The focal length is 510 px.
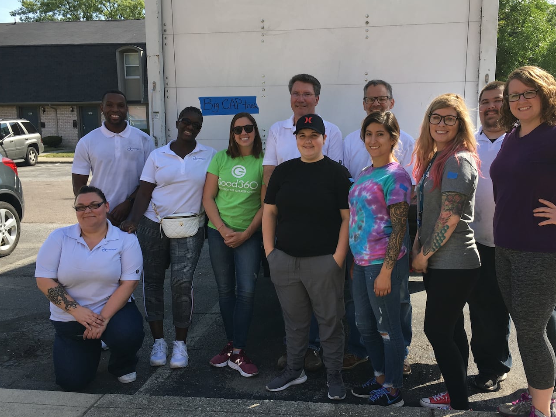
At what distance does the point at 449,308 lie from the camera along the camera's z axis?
269cm

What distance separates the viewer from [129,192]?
4.01 meters

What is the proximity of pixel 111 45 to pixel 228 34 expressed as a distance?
2549cm

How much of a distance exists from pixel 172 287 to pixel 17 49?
29.2m

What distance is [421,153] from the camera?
2873mm

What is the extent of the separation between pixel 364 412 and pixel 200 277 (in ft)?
12.1

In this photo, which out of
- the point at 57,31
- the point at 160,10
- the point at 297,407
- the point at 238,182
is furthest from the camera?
the point at 57,31

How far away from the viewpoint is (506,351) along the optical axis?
132 inches

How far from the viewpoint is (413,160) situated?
10.1 ft

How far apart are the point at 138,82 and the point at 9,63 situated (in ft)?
23.3

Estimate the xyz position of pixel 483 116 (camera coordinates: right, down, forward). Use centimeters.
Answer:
(133, -60, 327)

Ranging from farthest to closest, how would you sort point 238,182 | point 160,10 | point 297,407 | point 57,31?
point 57,31
point 160,10
point 238,182
point 297,407

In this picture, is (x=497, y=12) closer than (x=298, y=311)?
No

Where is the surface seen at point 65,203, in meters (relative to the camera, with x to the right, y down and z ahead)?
(-4.75, -0.11, 11.71)

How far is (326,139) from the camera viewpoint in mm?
3544

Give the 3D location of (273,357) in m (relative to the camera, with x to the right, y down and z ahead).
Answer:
(-0.03, 1.15, 3.95)

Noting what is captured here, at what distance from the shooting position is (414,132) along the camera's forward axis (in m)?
4.09

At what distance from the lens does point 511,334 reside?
4196mm

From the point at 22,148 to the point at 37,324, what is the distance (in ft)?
57.9

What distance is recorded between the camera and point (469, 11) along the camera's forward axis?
385 cm

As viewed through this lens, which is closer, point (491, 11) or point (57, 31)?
point (491, 11)

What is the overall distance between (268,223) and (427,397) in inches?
58.5

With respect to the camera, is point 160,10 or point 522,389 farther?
point 160,10
